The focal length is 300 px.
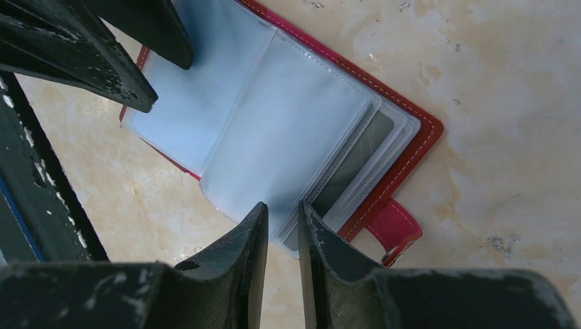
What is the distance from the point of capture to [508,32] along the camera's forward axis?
4.51 inches

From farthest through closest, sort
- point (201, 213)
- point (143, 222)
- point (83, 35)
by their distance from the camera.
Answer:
point (143, 222)
point (201, 213)
point (83, 35)

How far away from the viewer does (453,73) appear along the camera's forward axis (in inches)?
4.90

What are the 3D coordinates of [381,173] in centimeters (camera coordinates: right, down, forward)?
(4.3, 0.3, 14.0)

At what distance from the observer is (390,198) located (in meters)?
0.14

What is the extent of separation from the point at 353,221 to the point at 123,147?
16.3cm

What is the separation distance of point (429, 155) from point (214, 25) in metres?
0.12

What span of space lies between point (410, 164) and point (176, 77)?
13.4 cm

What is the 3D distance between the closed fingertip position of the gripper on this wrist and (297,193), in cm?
1.0

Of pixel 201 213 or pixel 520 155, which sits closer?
pixel 520 155

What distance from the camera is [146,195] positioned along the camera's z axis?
20.8 cm

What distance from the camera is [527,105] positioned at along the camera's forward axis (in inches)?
4.65

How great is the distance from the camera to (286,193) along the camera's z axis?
15.2 centimetres

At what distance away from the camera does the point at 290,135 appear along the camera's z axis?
0.14 meters

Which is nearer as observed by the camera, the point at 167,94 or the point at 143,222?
the point at 167,94

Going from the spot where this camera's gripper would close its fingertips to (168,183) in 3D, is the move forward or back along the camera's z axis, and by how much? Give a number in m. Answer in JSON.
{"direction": "forward", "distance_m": 0.049}

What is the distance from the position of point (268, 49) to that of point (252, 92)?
2.2 centimetres

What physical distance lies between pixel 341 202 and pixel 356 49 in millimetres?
73

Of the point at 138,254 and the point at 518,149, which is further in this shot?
the point at 138,254

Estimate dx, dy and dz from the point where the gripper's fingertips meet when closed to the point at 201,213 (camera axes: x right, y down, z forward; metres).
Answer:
(-0.054, 0.010, 0.044)

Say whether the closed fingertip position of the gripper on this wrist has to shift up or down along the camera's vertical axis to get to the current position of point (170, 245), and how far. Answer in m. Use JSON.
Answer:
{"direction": "down", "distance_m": 0.036}

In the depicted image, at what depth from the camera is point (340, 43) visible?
0.14m

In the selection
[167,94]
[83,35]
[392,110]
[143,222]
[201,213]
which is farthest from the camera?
[143,222]

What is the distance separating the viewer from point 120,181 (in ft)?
0.70

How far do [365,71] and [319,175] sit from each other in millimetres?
53

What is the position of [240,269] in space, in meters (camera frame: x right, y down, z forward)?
(-0.012, 0.025, 0.073)

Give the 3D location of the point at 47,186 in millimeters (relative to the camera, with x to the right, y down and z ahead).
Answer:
(-202, 16, 243)
